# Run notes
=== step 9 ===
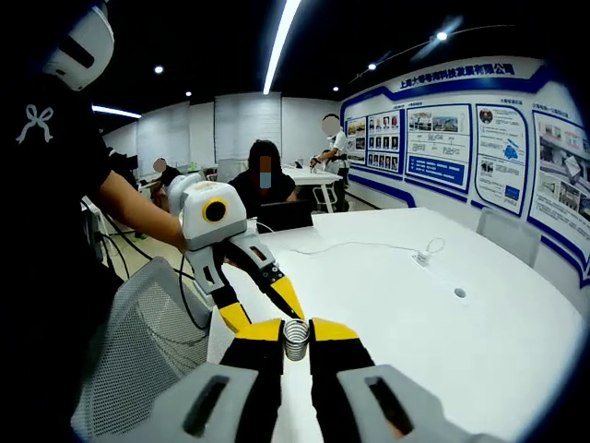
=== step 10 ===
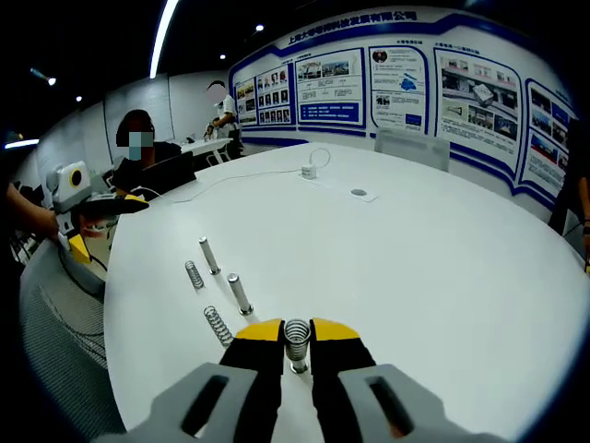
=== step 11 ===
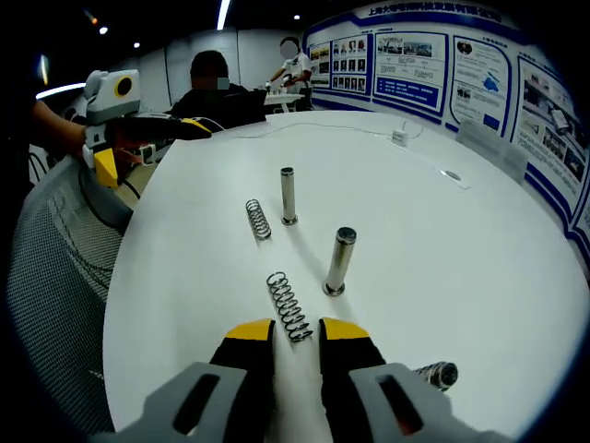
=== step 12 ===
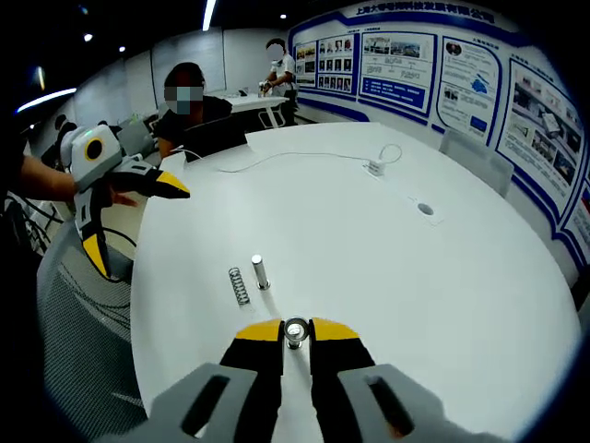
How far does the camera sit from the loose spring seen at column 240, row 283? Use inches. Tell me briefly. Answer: Close to 9.3 inches.
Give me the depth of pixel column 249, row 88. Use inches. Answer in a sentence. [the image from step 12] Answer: It's about 138.7 inches away.
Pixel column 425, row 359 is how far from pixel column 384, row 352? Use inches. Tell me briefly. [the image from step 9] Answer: 3.3 inches or so.
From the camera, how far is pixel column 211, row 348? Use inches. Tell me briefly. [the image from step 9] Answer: About 10.8 inches from the camera.
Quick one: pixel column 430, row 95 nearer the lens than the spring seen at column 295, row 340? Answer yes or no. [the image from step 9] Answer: no
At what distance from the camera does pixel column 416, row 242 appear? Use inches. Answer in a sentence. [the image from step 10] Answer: I'd say 11.5 inches.
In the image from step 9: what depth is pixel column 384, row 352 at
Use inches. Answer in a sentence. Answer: It's 10.4 inches away.
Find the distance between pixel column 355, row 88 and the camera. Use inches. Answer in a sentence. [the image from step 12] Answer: It's roughly 88.3 inches from the lens.
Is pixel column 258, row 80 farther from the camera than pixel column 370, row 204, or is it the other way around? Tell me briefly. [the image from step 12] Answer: Pixel column 258, row 80.
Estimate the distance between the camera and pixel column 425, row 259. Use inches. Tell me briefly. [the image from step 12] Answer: Roughly 10.7 inches.
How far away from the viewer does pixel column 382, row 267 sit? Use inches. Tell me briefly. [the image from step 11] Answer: 6.1 inches, roughly.
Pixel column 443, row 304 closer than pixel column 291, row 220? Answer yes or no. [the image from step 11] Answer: yes
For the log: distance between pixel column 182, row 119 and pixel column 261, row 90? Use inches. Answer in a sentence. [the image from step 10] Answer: That's roughly 79.6 inches.
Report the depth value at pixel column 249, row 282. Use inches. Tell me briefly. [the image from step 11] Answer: Approximately 5.8 inches.
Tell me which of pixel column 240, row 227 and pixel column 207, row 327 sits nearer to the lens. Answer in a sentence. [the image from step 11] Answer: Pixel column 207, row 327 sits closer.
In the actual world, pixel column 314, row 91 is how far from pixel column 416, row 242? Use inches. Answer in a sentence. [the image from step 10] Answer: I get 107.3 inches.
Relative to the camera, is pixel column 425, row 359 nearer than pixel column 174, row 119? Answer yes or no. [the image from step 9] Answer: yes
